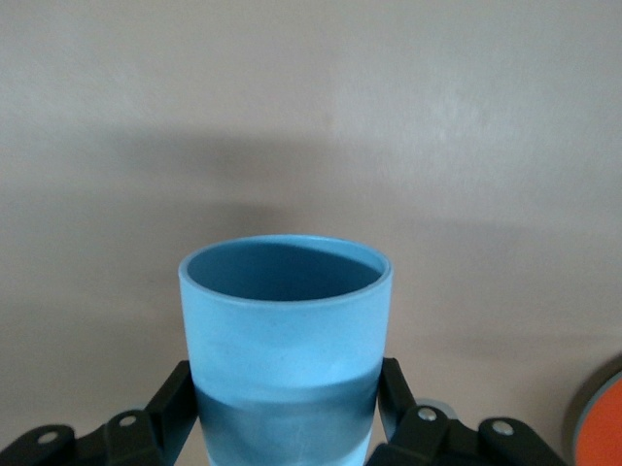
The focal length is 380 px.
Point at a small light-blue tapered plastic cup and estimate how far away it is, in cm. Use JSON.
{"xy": [286, 311], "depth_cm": 11.2}
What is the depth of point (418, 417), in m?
0.108
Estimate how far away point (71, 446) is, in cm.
10.2
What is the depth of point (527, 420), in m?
0.334
